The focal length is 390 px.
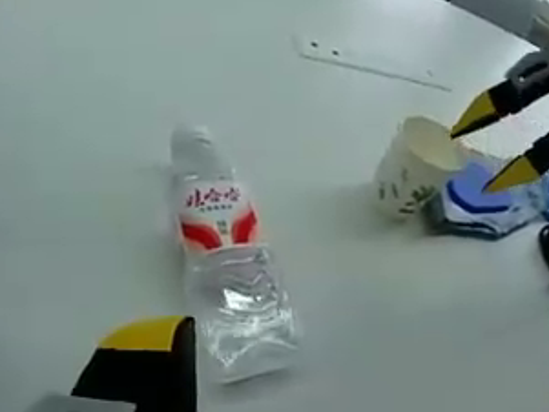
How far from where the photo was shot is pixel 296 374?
232mm

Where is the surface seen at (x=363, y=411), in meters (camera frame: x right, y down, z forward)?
(0.050, 0.138, 0.226)

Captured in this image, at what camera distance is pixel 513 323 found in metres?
0.304

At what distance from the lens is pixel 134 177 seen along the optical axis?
286 mm

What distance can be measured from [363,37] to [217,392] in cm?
58.2

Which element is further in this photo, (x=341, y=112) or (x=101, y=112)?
(x=341, y=112)

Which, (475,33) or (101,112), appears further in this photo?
(475,33)

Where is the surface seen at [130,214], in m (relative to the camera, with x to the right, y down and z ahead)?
(-0.106, 0.009, 0.267)

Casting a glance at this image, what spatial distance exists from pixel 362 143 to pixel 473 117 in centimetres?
14.6

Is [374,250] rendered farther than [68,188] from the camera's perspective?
Yes

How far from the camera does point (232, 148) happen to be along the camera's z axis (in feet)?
1.114

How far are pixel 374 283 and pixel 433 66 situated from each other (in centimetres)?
50.3

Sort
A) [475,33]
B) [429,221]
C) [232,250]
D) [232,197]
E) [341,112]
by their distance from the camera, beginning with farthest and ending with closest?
[475,33] → [341,112] → [429,221] → [232,197] → [232,250]

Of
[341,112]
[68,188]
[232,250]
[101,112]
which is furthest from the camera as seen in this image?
[341,112]

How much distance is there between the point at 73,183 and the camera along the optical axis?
0.264 m

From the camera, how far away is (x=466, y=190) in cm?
39.5

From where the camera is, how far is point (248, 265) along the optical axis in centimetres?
21.7

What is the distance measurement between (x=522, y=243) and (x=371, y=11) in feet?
1.833

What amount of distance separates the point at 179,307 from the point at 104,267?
0.184 feet

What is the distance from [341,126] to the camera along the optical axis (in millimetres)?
412

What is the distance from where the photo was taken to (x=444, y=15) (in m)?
0.933

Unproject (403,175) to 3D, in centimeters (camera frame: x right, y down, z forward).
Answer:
(10.8, -2.4, 30.7)

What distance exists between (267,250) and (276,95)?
0.231 metres
